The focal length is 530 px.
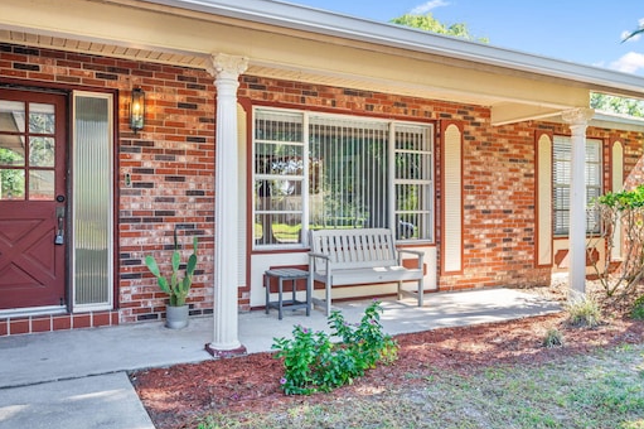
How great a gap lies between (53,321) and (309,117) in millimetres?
3537

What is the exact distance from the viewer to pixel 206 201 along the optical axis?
574 cm

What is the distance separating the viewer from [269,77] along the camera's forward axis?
19.9 ft

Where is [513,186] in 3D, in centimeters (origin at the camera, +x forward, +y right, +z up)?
(791, 286, 42)

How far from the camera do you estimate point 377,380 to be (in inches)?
150

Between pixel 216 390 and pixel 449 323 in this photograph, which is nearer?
pixel 216 390

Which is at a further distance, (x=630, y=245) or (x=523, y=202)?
(x=523, y=202)

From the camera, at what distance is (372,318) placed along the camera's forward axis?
13.5ft

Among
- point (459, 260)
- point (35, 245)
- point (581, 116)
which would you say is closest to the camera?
point (35, 245)

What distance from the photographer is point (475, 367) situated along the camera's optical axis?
4.12 meters

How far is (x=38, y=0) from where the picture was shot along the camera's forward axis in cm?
361

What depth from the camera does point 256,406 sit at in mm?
3291

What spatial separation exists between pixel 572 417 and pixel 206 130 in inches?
169

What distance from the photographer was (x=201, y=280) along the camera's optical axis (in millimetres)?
5721

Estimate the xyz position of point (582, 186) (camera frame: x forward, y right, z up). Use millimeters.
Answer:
(6383, 3148, 343)

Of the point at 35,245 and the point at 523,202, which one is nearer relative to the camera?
the point at 35,245

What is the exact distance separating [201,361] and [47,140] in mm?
2686

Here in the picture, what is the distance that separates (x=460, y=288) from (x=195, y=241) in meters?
3.88

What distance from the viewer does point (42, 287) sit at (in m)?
5.17

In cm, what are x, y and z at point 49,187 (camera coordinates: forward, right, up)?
(518, -261, 26)

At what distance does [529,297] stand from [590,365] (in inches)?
121

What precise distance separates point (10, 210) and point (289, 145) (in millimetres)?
2970

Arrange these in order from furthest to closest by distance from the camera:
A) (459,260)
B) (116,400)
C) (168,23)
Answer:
(459,260) → (168,23) → (116,400)
